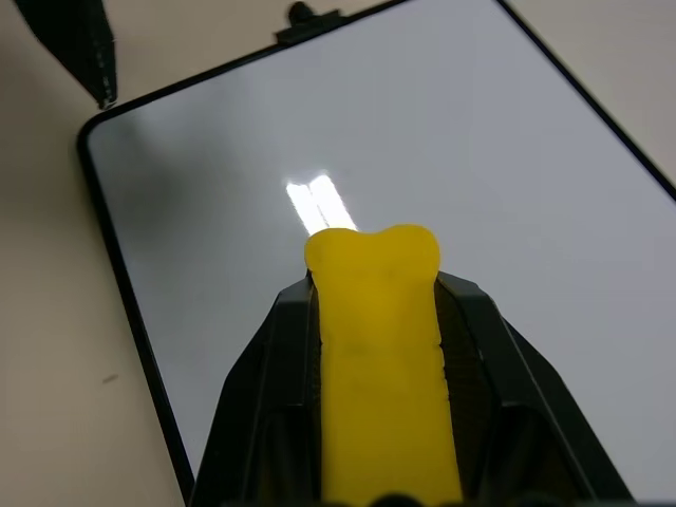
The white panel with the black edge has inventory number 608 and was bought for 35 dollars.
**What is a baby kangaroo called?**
A joey

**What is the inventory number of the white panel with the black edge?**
Inventory number 608

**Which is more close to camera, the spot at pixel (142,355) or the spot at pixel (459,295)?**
The spot at pixel (459,295)

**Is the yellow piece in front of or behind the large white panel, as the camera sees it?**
Front

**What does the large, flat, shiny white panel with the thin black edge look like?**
It looks like a whiteboard with a black frame.

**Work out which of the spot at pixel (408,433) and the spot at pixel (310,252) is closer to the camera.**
The spot at pixel (408,433)

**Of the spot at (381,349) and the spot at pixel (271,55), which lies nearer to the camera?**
The spot at (381,349)

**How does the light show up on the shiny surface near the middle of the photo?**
It shows as two bright white strips of glare side by side.

